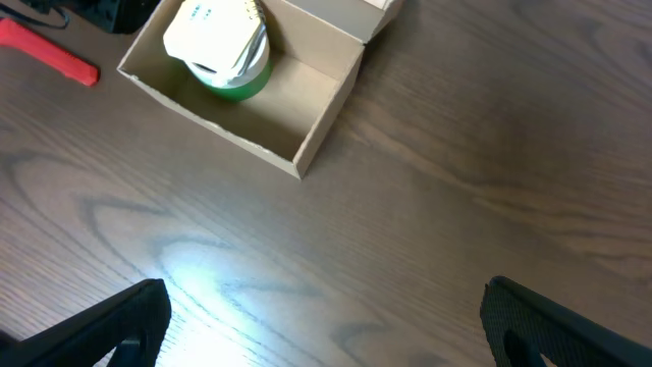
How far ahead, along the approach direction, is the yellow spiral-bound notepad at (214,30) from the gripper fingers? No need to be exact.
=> ~27 centimetres
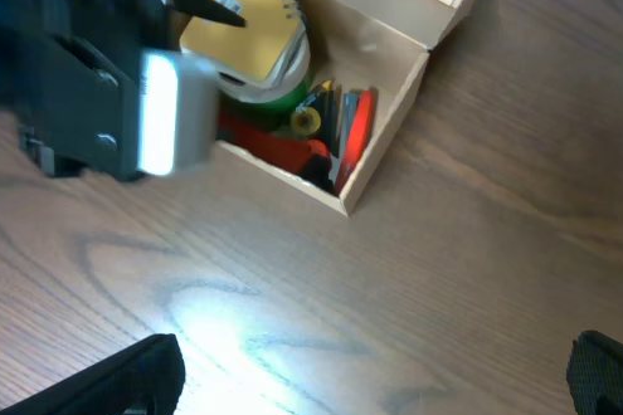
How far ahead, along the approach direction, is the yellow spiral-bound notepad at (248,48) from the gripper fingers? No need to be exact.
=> ~26 centimetres
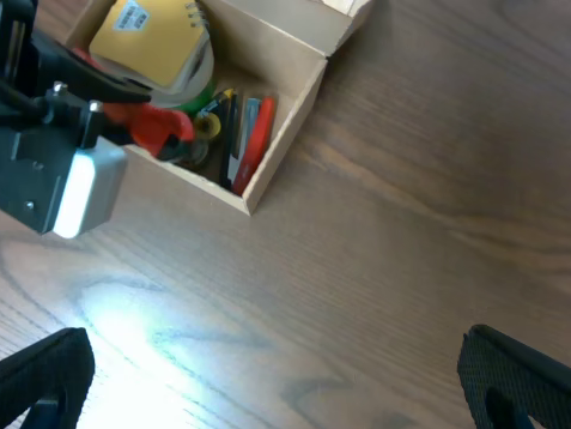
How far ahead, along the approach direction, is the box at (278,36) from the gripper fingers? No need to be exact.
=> ~28 centimetres
